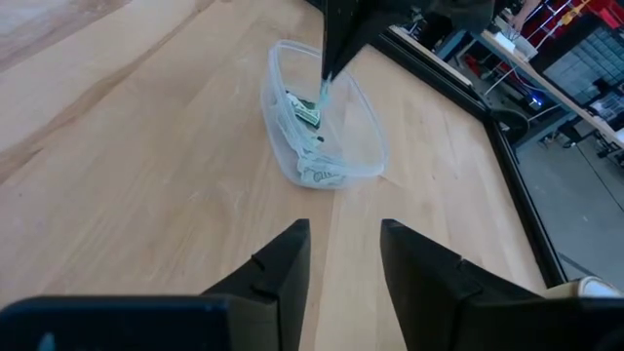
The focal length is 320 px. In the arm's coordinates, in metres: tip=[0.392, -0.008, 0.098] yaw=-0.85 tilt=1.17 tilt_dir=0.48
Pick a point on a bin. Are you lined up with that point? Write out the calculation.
Bin: pixel (366, 146)
Going straight down, the gripper lands at: (240, 321)
Gap right in the image: about 0.108 m
Gap up in the image: about 0.200 m
Image right, in the arm's axes = (cos(yaw), sin(yaw)) = (cos(-0.85), sin(-0.85)) = (0.660, -0.751)
Image up, in the arm's axes = (-sin(yaw), cos(yaw)) = (0.751, 0.660)
Move = gap right * image right + gap up * image up = 0.108 * (0.660, -0.751) + 0.200 * (0.751, 0.660) = (0.221, 0.051) m
Goal = tip + move = (0.392, -0.008) + (0.221, 0.051) = (0.613, 0.043) m
Distance to move = sqrt(0.221^2 + 0.051^2) = 0.227 m
Lined up (within 0.02 m)? 0.227 >= 0.02, so no
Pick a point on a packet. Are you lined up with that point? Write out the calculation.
Packet: pixel (307, 113)
Going straight down, the gripper lands at: (240, 321)
Gap right in the image: about 0.030 m
Gap up in the image: about 0.195 m
Image right, in the arm's axes = (cos(yaw), sin(yaw)) = (cos(-0.85), sin(-0.85)) = (0.660, -0.751)
Image up, in the arm's axes = (-sin(yaw), cos(yaw)) = (0.751, 0.660)
Move = gap right * image right + gap up * image up = 0.030 * (0.660, -0.751) + 0.195 * (0.751, 0.660) = (0.166, 0.106) m
Goal = tip + move = (0.392, -0.008) + (0.166, 0.106) = (0.558, 0.098) m
Distance to move = sqrt(0.166^2 + 0.106^2) = 0.197 m
Lined up (within 0.02 m)? 0.197 >= 0.02, so no
